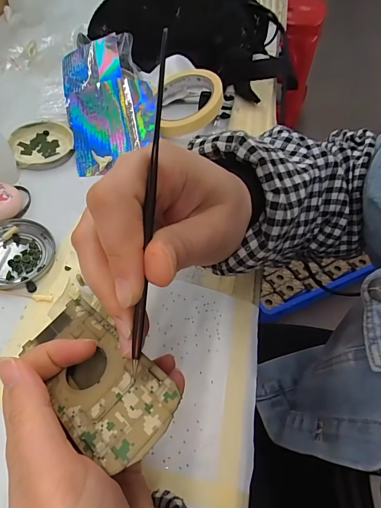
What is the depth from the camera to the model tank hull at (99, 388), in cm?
17.5
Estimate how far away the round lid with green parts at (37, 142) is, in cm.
39.8
